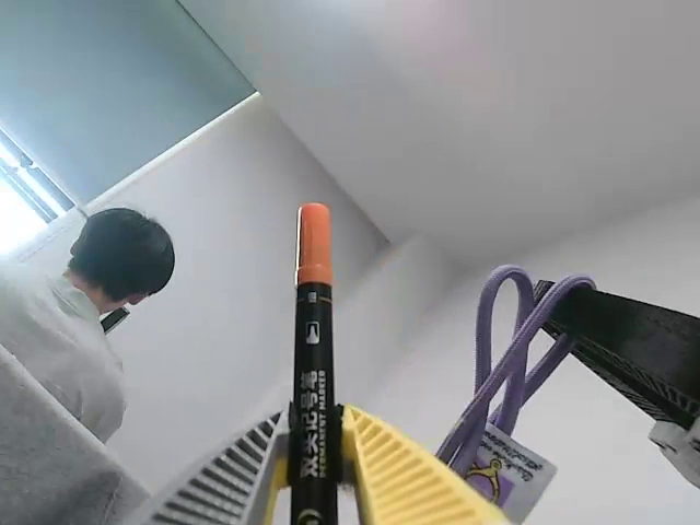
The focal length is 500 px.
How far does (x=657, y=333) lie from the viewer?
14.7 cm
